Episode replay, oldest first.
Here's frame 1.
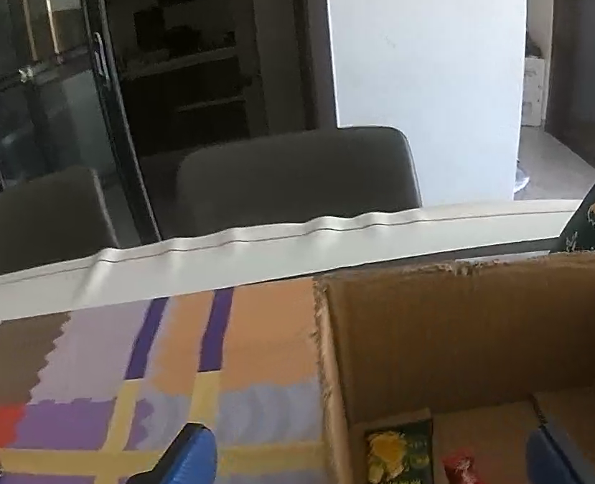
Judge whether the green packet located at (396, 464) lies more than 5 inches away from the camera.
yes
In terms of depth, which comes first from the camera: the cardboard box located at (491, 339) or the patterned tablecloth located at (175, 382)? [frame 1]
cardboard box
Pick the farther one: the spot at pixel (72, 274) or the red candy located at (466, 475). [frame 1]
spot at pixel (72, 274)
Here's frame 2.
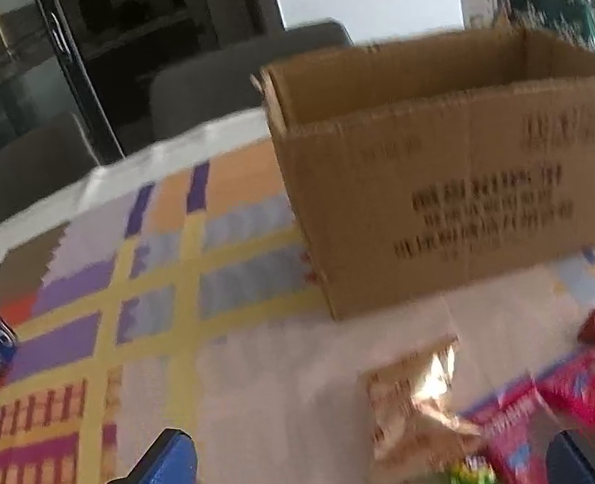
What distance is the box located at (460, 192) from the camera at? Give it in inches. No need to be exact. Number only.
10
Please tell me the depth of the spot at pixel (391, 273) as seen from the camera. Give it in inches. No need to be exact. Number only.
11
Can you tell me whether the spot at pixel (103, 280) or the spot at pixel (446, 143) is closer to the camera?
spot at pixel (446, 143)
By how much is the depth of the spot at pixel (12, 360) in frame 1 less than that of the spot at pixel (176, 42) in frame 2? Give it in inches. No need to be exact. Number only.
99
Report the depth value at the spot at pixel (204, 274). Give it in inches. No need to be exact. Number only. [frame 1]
22
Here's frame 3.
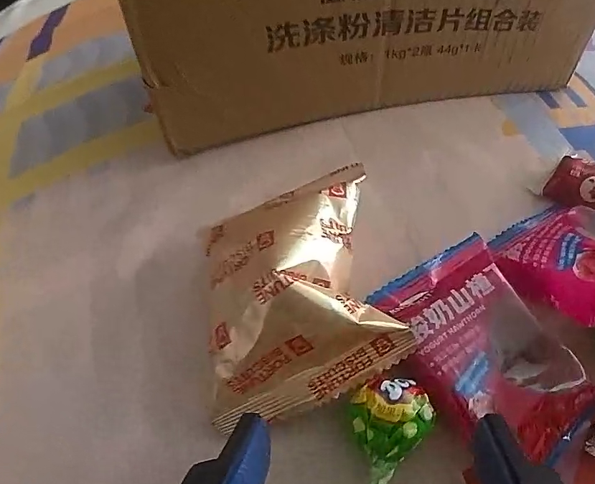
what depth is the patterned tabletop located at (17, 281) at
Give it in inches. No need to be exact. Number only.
7
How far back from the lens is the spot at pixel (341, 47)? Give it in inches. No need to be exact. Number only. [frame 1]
47
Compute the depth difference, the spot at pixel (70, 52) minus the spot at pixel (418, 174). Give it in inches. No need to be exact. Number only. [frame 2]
43
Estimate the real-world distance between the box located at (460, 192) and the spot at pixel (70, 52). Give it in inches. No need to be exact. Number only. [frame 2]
61
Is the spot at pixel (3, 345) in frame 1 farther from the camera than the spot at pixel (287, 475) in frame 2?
yes
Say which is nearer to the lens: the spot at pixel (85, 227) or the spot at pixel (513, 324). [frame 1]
spot at pixel (513, 324)
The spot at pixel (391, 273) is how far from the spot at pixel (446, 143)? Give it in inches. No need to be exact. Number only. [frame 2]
4
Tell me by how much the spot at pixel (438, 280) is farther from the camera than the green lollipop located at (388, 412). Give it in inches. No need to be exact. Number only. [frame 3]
1
